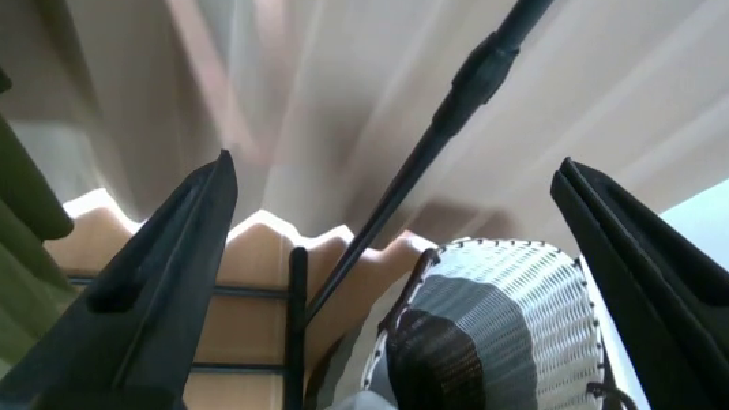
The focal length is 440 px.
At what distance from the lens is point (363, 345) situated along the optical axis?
0.642m

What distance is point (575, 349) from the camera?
2.258ft

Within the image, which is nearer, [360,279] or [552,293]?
[552,293]

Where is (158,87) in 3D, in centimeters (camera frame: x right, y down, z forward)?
(-31.0, -17.7, 66.3)

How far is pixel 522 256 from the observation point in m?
0.764

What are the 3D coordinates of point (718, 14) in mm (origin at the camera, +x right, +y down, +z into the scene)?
(452, -243, 548)

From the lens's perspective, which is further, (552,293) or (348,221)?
(348,221)

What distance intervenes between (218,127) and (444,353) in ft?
2.210

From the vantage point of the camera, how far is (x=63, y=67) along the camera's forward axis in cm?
61.0

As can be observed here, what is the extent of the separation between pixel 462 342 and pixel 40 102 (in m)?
0.886

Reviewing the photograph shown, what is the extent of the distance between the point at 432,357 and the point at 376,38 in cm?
71.4

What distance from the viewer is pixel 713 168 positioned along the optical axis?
2.691 feet

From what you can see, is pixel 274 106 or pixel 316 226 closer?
pixel 274 106

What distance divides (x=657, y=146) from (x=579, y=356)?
0.404m

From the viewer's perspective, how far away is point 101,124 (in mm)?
723

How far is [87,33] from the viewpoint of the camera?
0.561 meters

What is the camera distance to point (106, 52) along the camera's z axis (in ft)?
1.945

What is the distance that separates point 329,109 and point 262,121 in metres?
0.120

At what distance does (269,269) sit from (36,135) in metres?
0.508

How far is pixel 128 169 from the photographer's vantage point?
0.852m

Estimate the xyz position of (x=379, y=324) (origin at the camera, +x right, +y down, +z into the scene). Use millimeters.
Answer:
(21, 160, 597)
